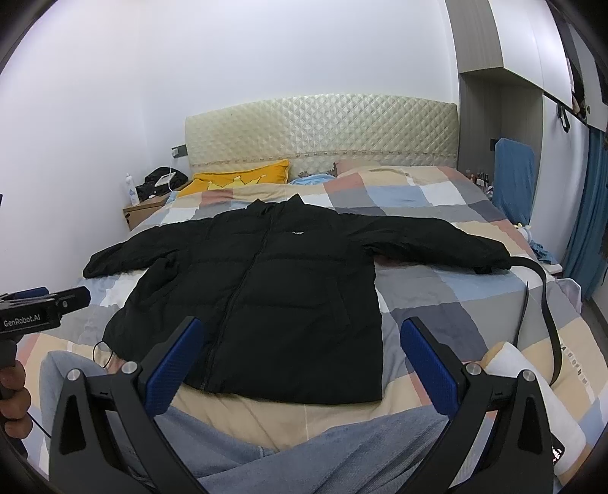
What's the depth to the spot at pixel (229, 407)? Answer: 28.9 centimetres
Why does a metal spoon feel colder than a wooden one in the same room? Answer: Metal conducts heat away from your hand faster than wood does, even though both are at the same temperature.
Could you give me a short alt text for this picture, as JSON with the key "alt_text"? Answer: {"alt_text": "A black puffer jacket laid out on a patchwork-patterned bed, with two dark gripper arms in the foreground."}
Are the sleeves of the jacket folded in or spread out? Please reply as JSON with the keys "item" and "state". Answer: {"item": "jacket sleeves", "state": "spread out"}
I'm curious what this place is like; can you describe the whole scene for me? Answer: This is a bedroom with white walls, a bed with a cream quilted headboard, and tall cabinets on the right. A black puffer jacket lies on the multicoloured bedding, with a yellow pillow near the headboard. Dark gripper arms with blue pads and someone's legs in blue jeans are visible in the foreground.
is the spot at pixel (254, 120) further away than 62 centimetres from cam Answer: yes
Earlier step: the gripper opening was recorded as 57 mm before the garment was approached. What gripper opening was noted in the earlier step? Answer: 57 mm
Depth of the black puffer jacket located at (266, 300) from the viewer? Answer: 42.3 centimetres
